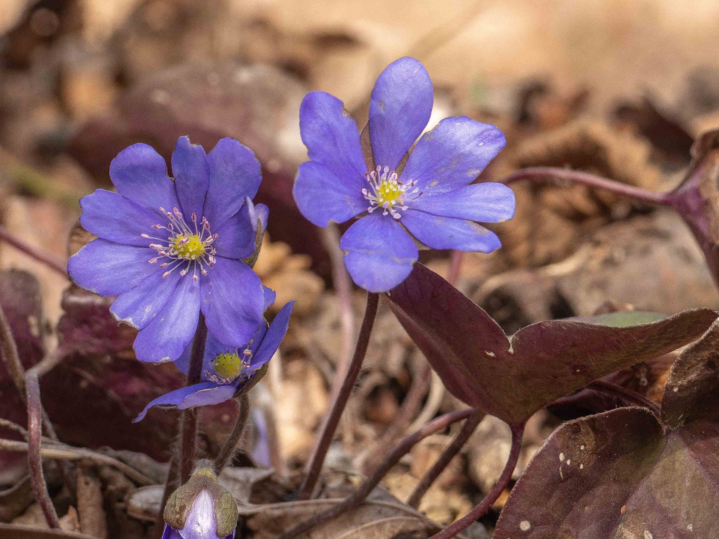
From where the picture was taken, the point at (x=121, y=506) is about 195 mm away.
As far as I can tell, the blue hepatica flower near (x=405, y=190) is 159 mm from the camera.
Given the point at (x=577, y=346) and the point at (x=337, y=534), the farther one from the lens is the point at (x=337, y=534).
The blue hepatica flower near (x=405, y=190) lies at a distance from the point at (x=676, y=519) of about 55 mm.
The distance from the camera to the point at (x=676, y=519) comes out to 168 mm.
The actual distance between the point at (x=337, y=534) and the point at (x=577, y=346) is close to 49 mm.
